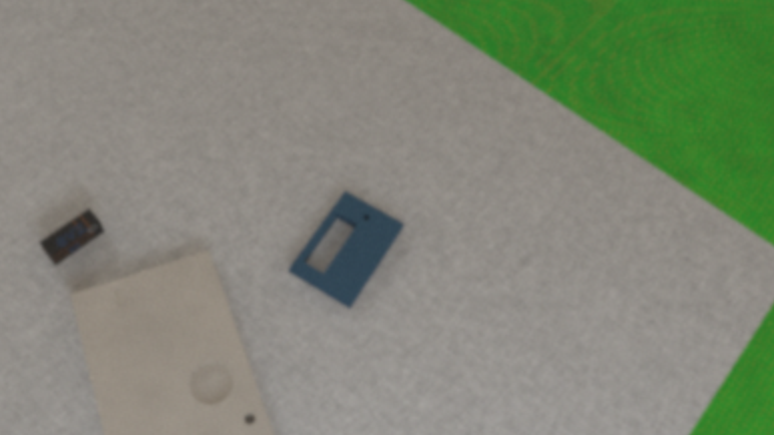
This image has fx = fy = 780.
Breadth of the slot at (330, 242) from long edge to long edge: 2 cm
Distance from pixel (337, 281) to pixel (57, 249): 26 cm
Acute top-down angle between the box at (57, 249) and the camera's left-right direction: 45°
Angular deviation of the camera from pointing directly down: 30°
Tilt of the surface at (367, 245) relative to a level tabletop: 0°
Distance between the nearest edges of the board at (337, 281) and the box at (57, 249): 19 cm
